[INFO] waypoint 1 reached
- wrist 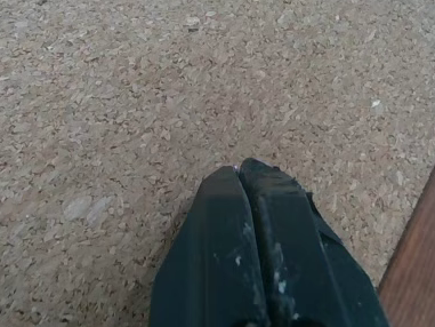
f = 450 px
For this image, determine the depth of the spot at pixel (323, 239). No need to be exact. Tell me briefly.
It's 0.08 metres away.
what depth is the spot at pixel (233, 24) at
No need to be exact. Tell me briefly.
Estimated at 0.13 metres.
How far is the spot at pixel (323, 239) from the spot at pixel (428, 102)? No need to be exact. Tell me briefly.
I'd say 0.08 metres.
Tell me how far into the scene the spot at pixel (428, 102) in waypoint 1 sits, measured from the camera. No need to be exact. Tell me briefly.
Maybe 0.13 metres.
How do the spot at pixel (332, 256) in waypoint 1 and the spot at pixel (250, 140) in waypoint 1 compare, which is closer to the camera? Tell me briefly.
The spot at pixel (332, 256) in waypoint 1, it seems.
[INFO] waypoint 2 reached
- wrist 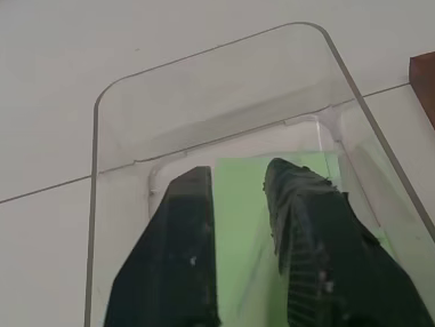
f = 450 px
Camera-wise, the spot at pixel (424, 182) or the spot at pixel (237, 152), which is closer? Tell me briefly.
The nearer one is the spot at pixel (424, 182).
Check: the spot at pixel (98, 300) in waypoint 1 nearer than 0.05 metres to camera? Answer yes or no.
no
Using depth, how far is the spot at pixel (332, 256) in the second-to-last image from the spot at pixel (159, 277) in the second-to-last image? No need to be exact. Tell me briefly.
Roughly 0.03 metres in a straight line.
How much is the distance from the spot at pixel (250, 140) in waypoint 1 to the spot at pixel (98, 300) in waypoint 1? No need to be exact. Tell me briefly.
approx 0.05 metres
